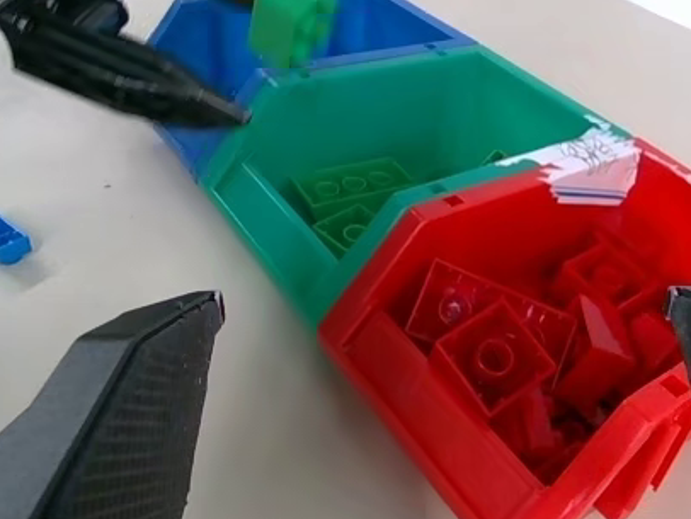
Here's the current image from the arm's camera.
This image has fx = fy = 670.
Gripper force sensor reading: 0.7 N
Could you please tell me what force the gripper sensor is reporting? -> The gripper force sensor is reporting 0.7 N.
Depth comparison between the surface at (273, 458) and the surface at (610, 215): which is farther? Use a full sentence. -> Measured from the camera, the farther of the surface at (273, 458) and the surface at (610, 215) is the surface at (610, 215).
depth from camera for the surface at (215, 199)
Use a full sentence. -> The camera is separated from the surface at (215, 199) by 33 centimeters.
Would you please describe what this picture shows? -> Blue, green and red plastic bins stand side by side on a pale surface, with toy bricks of matching colours in the green and red ones and dark gripper parts at the edges of the view.
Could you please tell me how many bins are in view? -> Three bins.
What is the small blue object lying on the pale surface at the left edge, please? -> It looks like a blue toy building brick.
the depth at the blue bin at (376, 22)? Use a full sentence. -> From where the picture was taken, the blue bin at (376, 22) is about 45 centimeters away.
